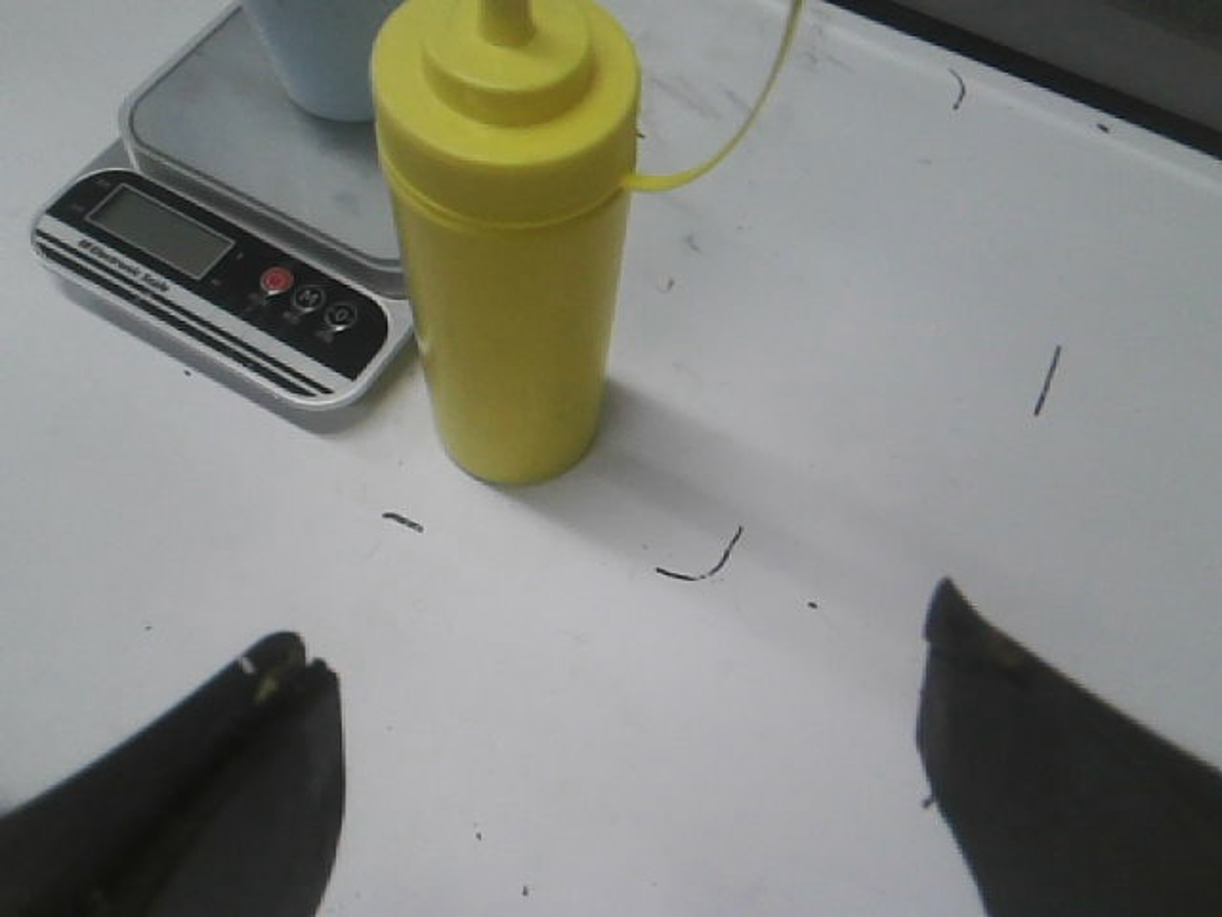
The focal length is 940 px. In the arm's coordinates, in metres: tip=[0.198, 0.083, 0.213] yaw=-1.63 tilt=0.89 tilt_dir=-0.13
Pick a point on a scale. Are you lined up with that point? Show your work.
Scale: pixel (231, 230)
Where the gripper would land if it went straight down: (580, 875)
Offset right in the picture: about -0.132 m
Offset up in the picture: about 0.221 m
Picture right, in the arm's axes = (cos(yaw), sin(yaw)) = (cos(-1.63), sin(-1.63)) = (-0.059, -0.998)
Picture up, in the arm's axes = (-sin(yaw), cos(yaw)) = (0.998, -0.059)
Move = offset right * picture right + offset up * picture up = -0.132 * (-0.059, -0.998) + 0.221 * (0.998, -0.059) = (0.228, 0.119) m
New position = tip + move = (0.198, 0.083) + (0.228, 0.119) = (0.426, 0.202) m
Length of the move = sqrt(0.228^2 + 0.119^2) = 0.257 m
Lined up (within 0.02 m)? 0.257 >= 0.02, so no
